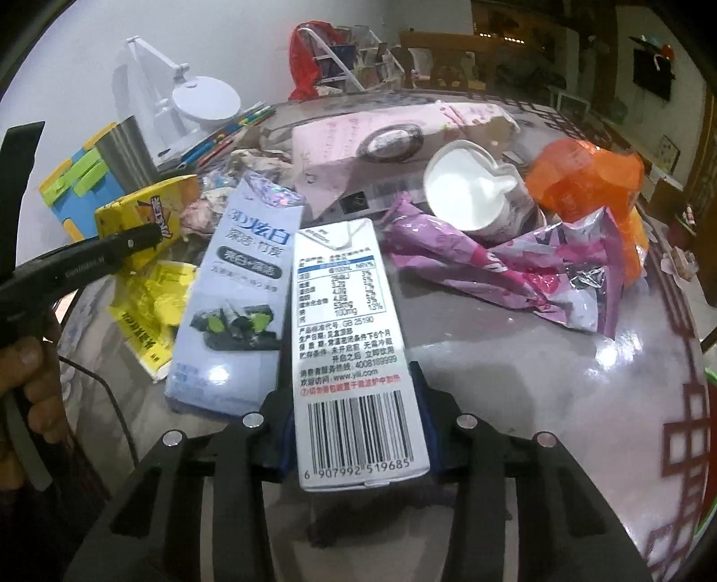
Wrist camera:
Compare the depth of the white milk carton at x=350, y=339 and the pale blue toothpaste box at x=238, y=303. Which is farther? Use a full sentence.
Between the white milk carton at x=350, y=339 and the pale blue toothpaste box at x=238, y=303, the greater distance from the camera belongs to the pale blue toothpaste box.
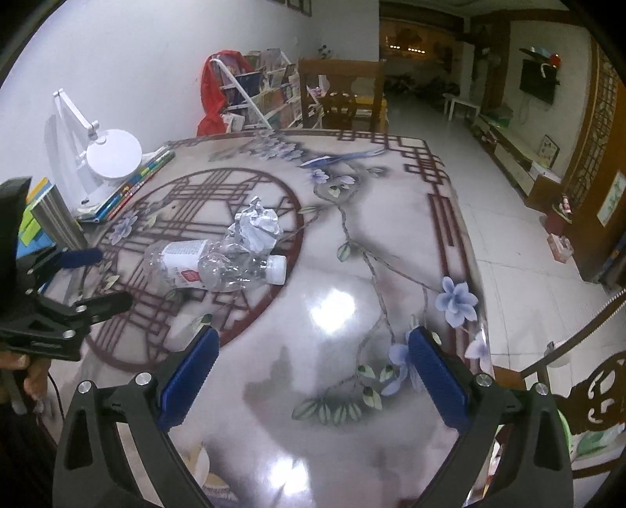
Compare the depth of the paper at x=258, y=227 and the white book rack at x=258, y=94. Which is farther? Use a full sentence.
Between the paper at x=258, y=227 and the white book rack at x=258, y=94, the greater distance from the camera belongs to the white book rack.
